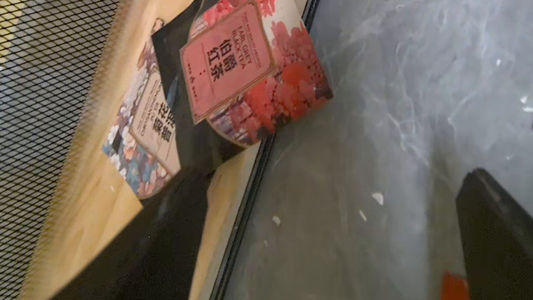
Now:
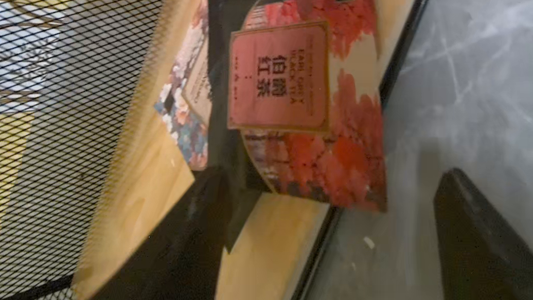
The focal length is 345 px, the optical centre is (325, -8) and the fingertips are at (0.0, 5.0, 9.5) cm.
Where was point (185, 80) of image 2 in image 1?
[132, 117]
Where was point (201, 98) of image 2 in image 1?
[147, 130]
